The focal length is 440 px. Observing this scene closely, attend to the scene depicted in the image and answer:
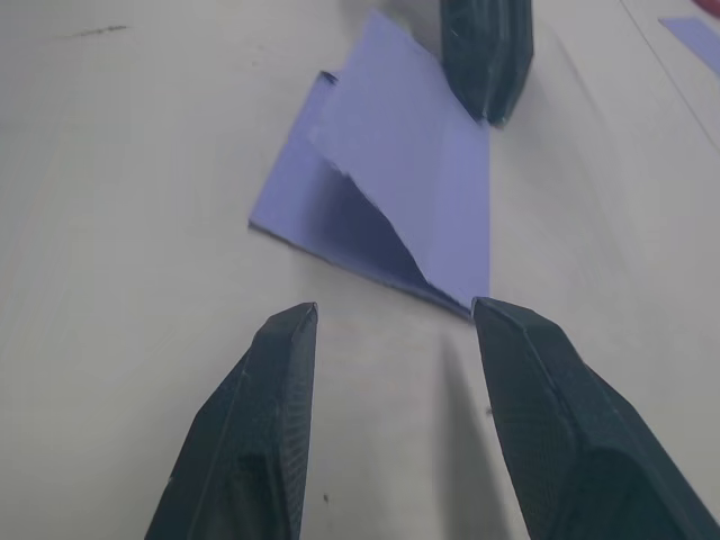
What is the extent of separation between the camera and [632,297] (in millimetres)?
163

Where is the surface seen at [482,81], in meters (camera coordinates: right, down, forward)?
(0.049, -0.075, 0.177)

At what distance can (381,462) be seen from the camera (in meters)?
0.100

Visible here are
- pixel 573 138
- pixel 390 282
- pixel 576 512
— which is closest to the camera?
pixel 576 512

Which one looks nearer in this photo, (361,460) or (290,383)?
(290,383)

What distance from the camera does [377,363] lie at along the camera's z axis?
0.376 ft

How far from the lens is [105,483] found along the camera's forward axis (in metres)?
0.085

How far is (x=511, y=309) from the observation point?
0.086 metres

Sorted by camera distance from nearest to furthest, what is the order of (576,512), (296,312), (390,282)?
1. (576,512)
2. (296,312)
3. (390,282)

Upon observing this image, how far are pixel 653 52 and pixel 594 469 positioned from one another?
0.365 m

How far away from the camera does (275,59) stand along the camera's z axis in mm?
169

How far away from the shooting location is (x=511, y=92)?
18.4 cm

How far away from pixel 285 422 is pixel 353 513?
40mm

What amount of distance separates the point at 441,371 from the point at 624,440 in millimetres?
64

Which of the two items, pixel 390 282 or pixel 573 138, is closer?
pixel 390 282

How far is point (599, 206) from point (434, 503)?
5.91 inches

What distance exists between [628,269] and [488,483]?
0.113 metres

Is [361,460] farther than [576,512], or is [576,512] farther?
[361,460]

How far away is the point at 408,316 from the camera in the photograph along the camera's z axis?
12.5 centimetres

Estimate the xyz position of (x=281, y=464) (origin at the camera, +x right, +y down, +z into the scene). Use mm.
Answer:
(-11, 28, 61)

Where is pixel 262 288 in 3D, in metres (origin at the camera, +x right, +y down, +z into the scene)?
(-0.026, 0.006, 0.117)

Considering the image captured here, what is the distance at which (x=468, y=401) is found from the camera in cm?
11.6

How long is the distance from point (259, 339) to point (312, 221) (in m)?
0.060
